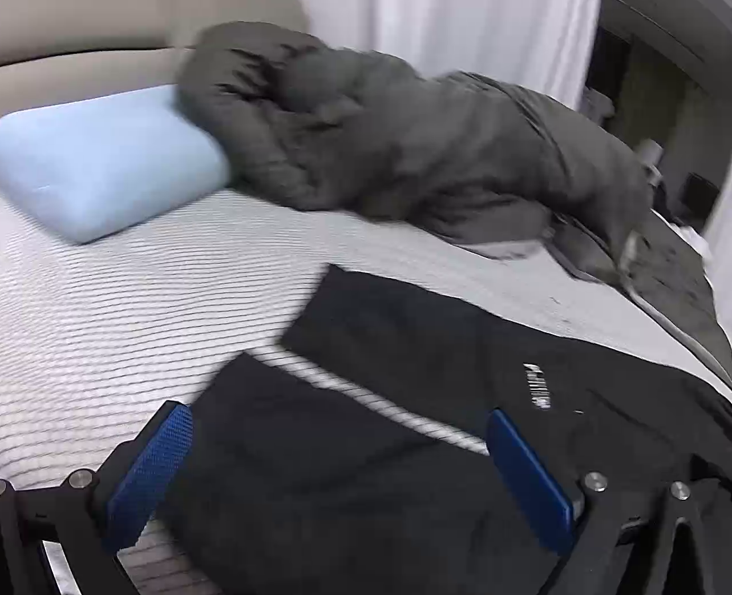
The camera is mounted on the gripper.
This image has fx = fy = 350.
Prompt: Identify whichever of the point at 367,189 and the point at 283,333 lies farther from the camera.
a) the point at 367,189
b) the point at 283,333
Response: a

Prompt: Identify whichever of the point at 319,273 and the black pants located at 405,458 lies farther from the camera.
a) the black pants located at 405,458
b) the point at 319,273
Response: b

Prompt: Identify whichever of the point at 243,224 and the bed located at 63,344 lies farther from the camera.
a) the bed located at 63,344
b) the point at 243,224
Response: b

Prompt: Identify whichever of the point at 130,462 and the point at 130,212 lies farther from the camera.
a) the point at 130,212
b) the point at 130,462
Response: a

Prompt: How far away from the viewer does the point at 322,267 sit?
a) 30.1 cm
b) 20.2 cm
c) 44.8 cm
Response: c

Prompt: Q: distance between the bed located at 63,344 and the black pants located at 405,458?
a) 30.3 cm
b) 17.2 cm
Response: a

